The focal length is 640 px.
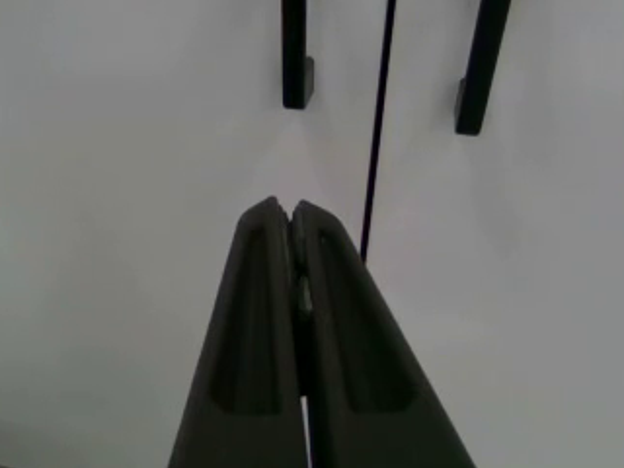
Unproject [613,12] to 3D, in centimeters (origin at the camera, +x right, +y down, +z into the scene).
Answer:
(11.2, -8.3, 24.9)

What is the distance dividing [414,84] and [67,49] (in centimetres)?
17.3

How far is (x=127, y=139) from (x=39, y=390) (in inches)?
11.98

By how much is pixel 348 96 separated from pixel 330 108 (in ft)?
0.036

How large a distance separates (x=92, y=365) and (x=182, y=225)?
0.621 feet

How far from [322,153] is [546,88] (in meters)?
0.104

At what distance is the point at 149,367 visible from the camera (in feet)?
1.542

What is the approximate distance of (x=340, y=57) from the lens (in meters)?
0.282

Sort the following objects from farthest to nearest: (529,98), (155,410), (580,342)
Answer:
(155,410), (580,342), (529,98)

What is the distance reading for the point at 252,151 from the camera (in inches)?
12.76

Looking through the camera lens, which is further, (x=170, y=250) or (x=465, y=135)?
(x=170, y=250)

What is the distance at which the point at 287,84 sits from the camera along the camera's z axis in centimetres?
27.0

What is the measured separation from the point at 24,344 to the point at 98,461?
0.163 metres

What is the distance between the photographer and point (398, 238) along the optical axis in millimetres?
337

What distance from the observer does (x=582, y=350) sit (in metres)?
0.358

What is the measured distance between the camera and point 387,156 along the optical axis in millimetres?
308

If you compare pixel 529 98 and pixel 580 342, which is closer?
pixel 529 98

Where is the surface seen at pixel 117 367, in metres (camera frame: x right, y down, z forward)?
(-0.153, 0.106, 0.480)

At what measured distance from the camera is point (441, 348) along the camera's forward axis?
381mm

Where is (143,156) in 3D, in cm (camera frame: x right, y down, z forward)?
(-9.4, -4.2, 34.3)

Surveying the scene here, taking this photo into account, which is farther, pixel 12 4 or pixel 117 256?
pixel 117 256

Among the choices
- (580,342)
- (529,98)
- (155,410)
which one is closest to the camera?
(529,98)

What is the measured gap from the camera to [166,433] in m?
0.524
